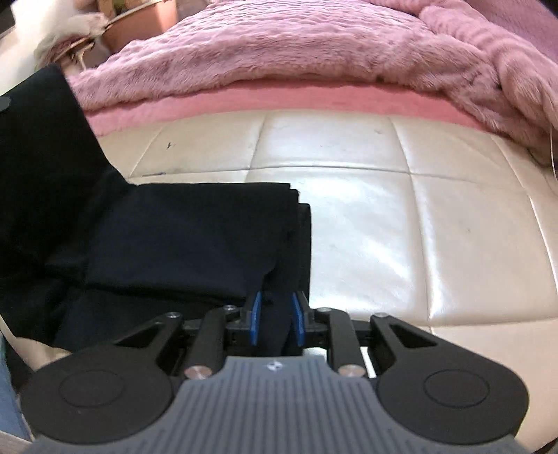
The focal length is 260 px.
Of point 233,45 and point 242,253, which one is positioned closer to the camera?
point 242,253

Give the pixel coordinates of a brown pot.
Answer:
(139, 21)

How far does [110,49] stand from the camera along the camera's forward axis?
4.432ft

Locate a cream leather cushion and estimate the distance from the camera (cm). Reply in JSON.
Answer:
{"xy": [400, 227], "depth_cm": 23.9}

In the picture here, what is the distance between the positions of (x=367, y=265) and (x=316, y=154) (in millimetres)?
159

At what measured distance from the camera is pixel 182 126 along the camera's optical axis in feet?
1.299

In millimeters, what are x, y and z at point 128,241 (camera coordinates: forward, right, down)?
(203, -133, 7)

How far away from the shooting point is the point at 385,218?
248mm

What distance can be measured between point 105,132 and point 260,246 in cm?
51.7

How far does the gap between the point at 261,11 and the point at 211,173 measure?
97.2 centimetres

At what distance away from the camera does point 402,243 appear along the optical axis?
0.229m

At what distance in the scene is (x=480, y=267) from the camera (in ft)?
0.658

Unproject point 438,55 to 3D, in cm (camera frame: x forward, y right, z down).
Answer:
(30.7, 28.1, -31.2)

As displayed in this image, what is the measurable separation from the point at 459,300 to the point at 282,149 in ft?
0.879

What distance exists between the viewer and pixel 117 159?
1.246ft

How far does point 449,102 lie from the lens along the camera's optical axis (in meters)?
0.352

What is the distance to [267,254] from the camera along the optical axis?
0.591 feet

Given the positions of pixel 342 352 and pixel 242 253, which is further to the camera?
pixel 242 253

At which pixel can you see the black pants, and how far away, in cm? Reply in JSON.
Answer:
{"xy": [191, 238], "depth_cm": 19.5}
